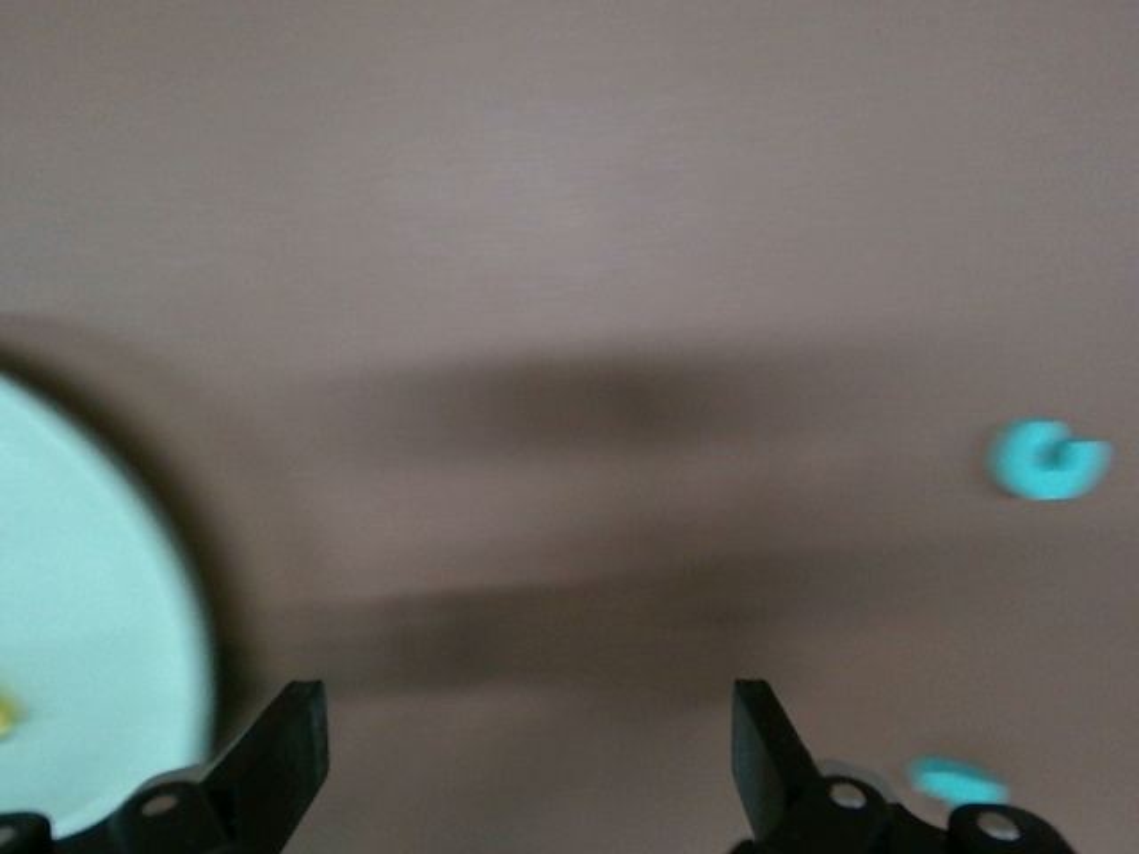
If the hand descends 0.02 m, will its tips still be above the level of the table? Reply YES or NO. YES
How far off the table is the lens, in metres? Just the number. 0.201
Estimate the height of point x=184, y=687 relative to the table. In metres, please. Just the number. 0.020
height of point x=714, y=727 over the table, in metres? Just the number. 0.000
